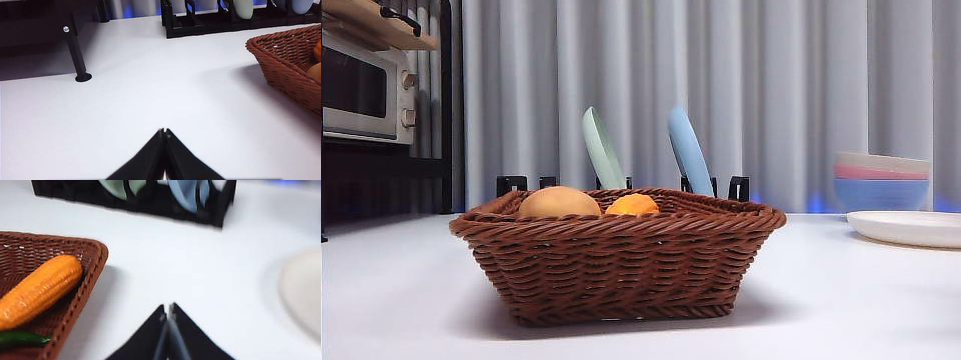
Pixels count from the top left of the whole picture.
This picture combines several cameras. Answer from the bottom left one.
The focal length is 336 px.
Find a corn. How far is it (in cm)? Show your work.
Position in the image: (37, 290)
Opposite edges: (21, 279), (45, 309)
Size in the image = √((45 − 21)² + (309 − 279)²) = 38 px
Actual size ≈ 4.3 cm
Distance = focal length × actual size ÷ size in the image = 336 × 4.3 ÷ 38 = 38.0 cm
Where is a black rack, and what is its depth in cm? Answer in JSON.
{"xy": [152, 200], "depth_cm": 64.1}
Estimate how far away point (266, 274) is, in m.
0.498
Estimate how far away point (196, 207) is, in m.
0.598
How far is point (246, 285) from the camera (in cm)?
47.9
